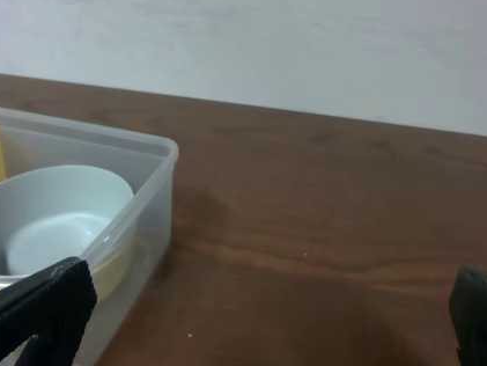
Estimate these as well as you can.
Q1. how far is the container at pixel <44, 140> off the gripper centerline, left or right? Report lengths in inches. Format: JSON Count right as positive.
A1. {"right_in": -7.6}

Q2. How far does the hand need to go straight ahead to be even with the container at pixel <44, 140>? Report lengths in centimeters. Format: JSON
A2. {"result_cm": 22.5}

